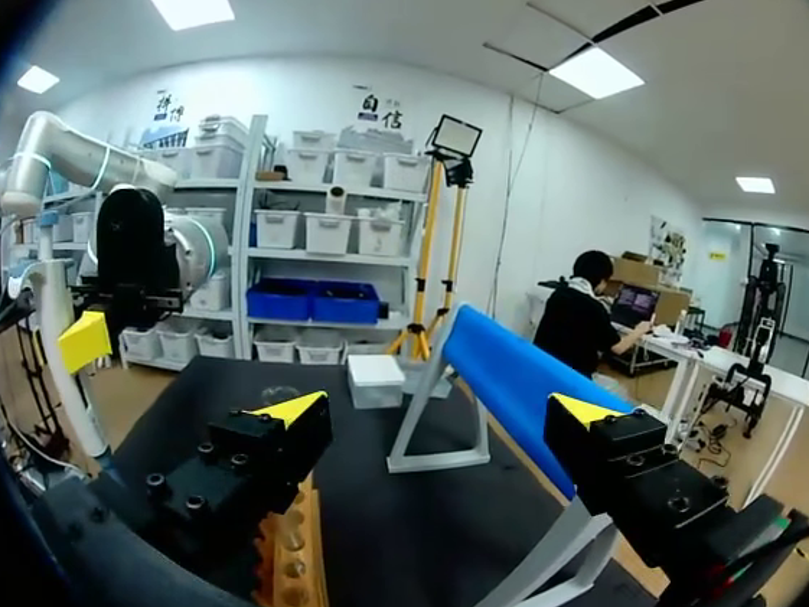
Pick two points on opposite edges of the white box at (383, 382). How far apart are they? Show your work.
Physical size ~ 10.8 cm
Edge pixels: (349, 382), (404, 382)
Apparent size = 404 - 349 = 55 px
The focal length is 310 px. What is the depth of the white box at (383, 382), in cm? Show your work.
Depth = focal length * physical size / apparent size = 310 * 10.8 / 55 = 60.9 cm
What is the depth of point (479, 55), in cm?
186.8
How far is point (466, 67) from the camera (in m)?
2.066
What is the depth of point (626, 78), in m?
1.594
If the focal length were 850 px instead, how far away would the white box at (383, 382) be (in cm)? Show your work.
Depth = focal length * physical size / apparent size = 850 * 10.8 / 55 = 166.9 cm
